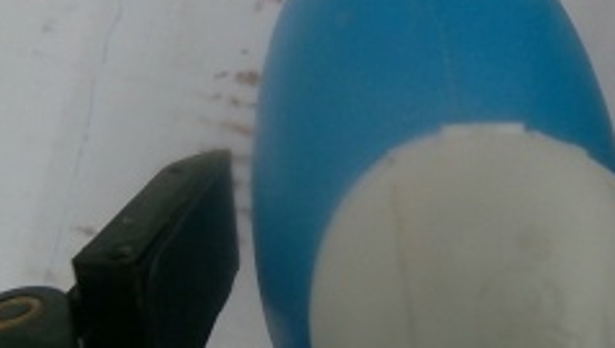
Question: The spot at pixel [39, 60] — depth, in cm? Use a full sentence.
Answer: In camera coordinates, the spot at pixel [39, 60] has a depth of 24.2 cm.

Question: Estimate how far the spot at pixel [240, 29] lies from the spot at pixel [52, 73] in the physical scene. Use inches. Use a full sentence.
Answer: Measured point to point, the spot at pixel [52, 73] and the spot at pixel [240, 29] are 3.2 in apart.

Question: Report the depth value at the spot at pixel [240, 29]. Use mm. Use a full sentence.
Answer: Measured from the camera, the spot at pixel [240, 29] is 233 mm away.

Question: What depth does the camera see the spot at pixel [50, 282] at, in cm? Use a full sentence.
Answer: The spot at pixel [50, 282] is at a depth of 25.0 cm.

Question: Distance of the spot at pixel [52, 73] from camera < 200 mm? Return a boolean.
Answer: false

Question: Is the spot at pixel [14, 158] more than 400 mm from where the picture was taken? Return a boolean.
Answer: false

